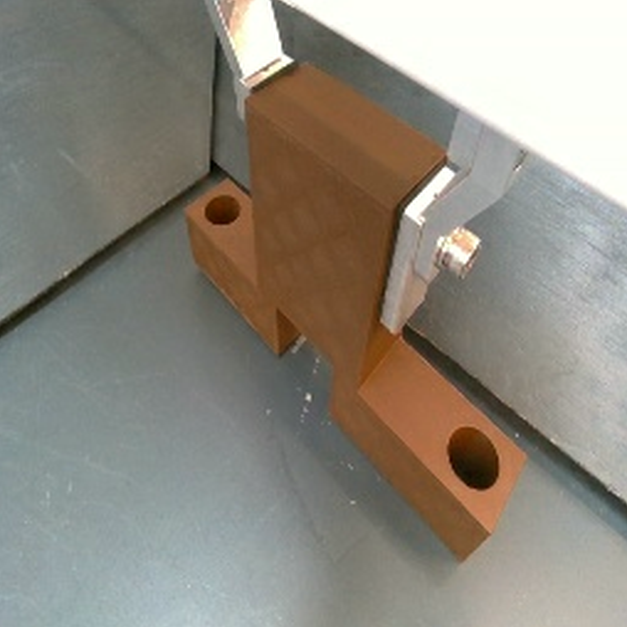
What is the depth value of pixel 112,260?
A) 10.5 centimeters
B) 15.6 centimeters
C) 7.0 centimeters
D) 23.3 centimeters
D
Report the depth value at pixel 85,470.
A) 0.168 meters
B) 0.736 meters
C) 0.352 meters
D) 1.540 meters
A
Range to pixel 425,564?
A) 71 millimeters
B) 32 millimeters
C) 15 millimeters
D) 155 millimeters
D
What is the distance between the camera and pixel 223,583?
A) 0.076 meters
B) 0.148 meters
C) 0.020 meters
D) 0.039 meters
B
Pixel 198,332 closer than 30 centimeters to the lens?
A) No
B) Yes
B
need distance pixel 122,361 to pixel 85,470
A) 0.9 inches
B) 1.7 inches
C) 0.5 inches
B
